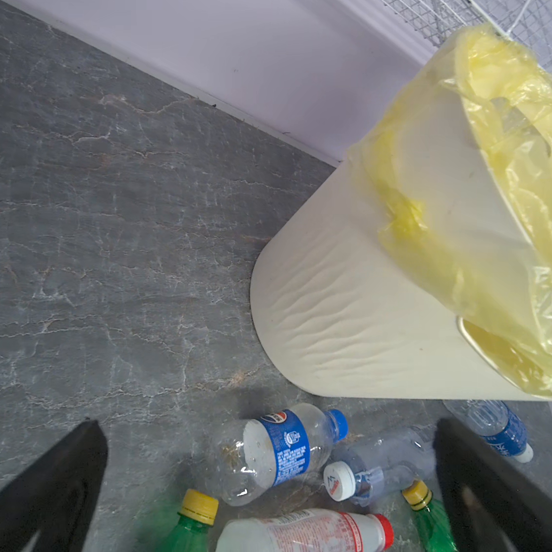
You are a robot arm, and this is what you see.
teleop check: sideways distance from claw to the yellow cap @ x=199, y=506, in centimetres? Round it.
5 centimetres to the left
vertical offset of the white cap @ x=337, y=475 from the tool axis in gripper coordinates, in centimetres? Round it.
26 centimetres down
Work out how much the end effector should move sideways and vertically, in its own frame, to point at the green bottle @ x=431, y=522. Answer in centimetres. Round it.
21 centimetres to the right; 36 centimetres down
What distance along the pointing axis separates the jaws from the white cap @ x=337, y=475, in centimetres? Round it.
15 centimetres
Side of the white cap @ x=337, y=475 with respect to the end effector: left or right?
Right
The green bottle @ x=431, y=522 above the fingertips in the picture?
No
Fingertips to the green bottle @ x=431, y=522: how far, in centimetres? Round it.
45 centimetres
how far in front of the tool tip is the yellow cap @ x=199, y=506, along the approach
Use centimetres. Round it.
10 centimetres
